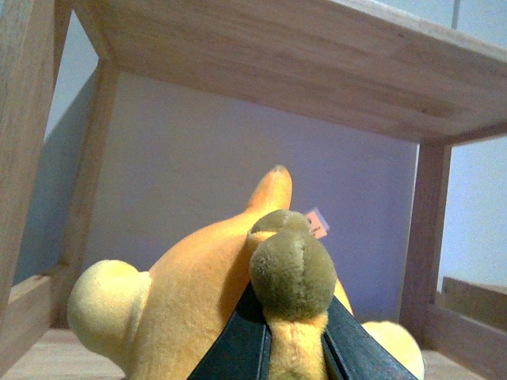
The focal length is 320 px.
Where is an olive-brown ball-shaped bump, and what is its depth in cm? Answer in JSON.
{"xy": [293, 273], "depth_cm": 7.1}
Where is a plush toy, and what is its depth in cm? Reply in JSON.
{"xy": [154, 321], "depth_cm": 12.5}
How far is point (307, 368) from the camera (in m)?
0.064
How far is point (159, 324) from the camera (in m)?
0.121
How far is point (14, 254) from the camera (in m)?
0.239
